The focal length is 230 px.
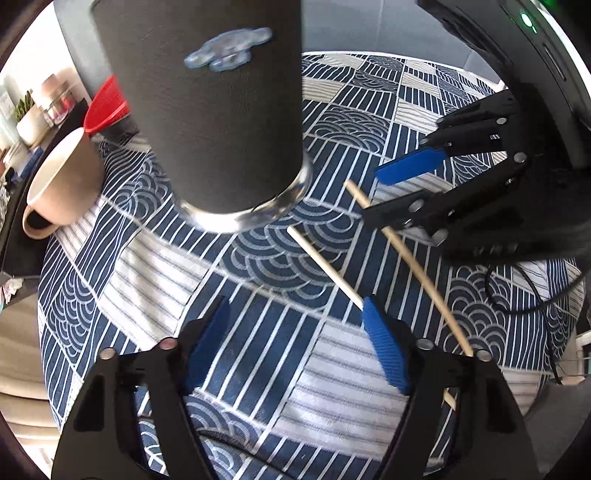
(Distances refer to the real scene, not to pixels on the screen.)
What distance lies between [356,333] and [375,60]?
470 mm

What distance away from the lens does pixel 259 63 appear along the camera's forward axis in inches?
2.70

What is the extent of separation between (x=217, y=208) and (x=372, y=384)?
14.3 centimetres

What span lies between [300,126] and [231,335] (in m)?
0.130

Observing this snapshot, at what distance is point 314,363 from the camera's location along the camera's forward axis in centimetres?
11.2

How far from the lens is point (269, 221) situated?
15.3 centimetres

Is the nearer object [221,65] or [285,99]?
[221,65]

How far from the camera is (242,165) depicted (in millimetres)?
113

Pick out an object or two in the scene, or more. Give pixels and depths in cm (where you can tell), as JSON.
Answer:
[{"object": "tall black utensil holder", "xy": [211, 111], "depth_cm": 7.8}, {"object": "beige mug", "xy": [59, 185]}, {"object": "red bowl", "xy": [107, 105]}, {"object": "plant", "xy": [26, 115]}]

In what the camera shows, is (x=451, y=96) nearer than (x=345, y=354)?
No

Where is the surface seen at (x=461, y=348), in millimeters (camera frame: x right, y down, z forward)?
(111, 72, 108)

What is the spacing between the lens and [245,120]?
3.52 inches

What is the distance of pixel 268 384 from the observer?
106 millimetres

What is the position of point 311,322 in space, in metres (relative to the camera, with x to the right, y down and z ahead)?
(0.009, 0.046, 0.123)

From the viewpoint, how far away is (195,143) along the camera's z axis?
0.091 metres

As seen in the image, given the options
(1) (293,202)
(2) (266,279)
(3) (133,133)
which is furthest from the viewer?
(3) (133,133)

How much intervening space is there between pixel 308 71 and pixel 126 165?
288mm

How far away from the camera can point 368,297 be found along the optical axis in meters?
0.108
